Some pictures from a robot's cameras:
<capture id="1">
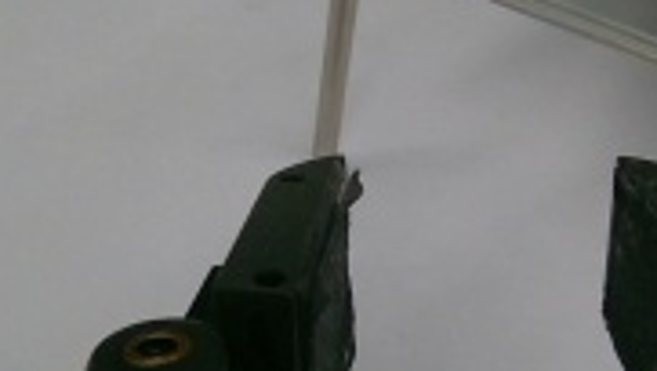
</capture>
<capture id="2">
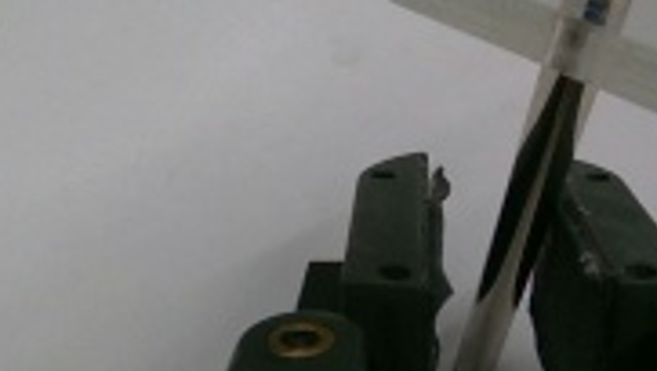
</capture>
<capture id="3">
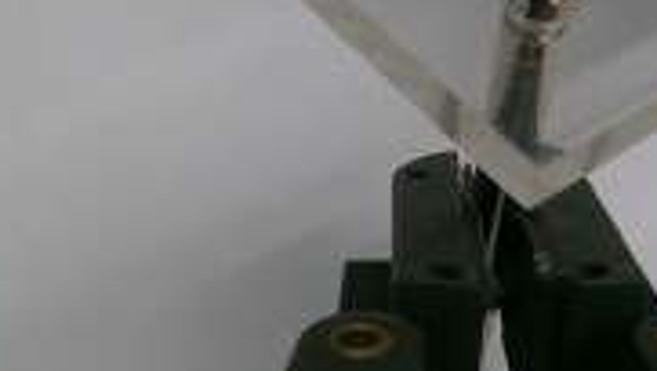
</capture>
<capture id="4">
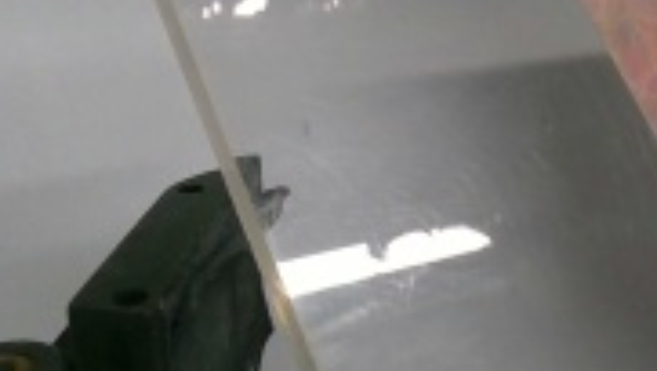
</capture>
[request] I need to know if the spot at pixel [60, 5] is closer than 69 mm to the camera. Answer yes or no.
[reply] no
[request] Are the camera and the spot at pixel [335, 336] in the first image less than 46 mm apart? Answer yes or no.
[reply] no
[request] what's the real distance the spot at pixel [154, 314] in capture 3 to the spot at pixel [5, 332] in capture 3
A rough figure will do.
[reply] approximately 20 mm
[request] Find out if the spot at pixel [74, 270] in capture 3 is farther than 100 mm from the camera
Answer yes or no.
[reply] yes
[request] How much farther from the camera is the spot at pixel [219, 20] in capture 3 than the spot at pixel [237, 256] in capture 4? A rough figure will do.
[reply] 62 mm
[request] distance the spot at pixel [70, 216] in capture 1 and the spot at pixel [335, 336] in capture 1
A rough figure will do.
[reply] approximately 110 mm
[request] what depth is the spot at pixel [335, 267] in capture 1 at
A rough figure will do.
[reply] approximately 96 mm
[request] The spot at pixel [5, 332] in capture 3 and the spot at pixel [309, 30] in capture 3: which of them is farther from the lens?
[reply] the spot at pixel [309, 30] in capture 3
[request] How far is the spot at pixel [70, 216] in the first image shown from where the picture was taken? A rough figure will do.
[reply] approximately 187 mm
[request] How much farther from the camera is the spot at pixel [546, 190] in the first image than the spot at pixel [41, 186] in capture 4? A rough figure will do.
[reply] 69 mm
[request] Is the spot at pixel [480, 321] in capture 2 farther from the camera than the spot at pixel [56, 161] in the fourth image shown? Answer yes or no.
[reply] no
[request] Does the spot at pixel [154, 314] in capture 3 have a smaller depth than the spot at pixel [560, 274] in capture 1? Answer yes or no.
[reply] yes
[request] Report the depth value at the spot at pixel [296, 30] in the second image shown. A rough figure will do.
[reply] approximately 155 mm
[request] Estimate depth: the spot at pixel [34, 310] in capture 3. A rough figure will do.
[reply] approximately 119 mm
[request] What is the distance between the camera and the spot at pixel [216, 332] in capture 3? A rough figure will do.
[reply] approximately 119 mm
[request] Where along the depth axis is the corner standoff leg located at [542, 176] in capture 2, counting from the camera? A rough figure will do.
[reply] approximately 79 mm
